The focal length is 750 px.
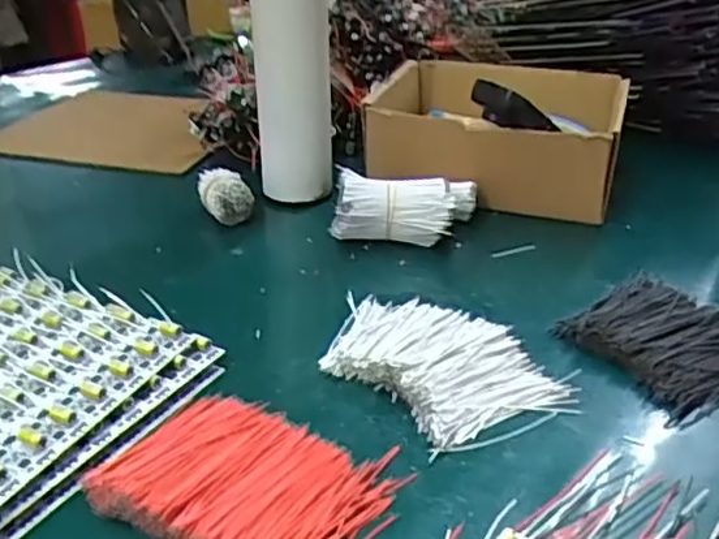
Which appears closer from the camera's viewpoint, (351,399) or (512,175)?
(351,399)

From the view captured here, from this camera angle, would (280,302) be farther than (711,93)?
No

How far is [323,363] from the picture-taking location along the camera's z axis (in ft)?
1.526

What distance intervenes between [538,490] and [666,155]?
0.513 metres

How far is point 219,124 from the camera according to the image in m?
0.786

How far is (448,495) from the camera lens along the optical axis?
1.210ft

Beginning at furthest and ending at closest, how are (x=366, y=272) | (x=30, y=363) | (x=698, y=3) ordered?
1. (x=698, y=3)
2. (x=366, y=272)
3. (x=30, y=363)

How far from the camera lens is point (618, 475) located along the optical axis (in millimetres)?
375

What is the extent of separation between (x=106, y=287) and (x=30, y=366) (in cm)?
9.8

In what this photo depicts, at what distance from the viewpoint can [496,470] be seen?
15.04 inches

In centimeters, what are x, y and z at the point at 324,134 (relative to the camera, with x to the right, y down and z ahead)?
(-3.3, -12.9, 71.7)

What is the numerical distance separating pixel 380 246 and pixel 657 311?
0.224 meters

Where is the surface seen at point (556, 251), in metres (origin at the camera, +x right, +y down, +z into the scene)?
(0.159, -0.014, 0.602)

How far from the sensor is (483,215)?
2.175 feet

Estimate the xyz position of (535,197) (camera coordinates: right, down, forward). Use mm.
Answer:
(152, -62, 644)

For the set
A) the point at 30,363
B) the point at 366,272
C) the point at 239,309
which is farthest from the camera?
the point at 366,272

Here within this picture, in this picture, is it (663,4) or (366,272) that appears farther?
(663,4)

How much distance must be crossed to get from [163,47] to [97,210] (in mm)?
645

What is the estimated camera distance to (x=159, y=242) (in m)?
0.628

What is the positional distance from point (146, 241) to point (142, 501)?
32.1 cm

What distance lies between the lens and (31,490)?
35.4cm

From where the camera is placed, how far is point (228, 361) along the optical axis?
0.467 metres

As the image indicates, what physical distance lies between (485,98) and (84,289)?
354 millimetres
